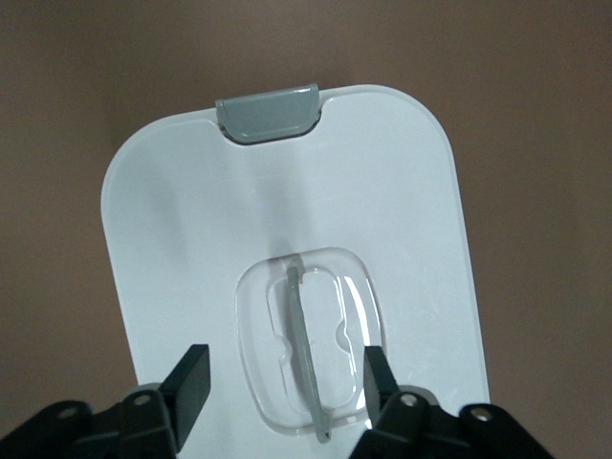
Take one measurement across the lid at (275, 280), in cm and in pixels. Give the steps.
Actual size ≈ 23.2 cm
Opposite edges: (121, 307), (467, 247)
Size in the image = √((467 - 121)² + (307 - 247)²) = 351 px
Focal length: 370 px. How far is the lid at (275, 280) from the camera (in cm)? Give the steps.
Distance = focal length × actual size / size in the image = 370 × 23.2 / 351 = 24.5 cm
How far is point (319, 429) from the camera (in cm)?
24.4
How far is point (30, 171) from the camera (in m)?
0.366
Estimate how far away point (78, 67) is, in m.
0.364
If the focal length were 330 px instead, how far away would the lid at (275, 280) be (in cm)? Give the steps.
Distance = focal length × actual size / size in the image = 330 × 23.2 / 351 = 21.8 cm
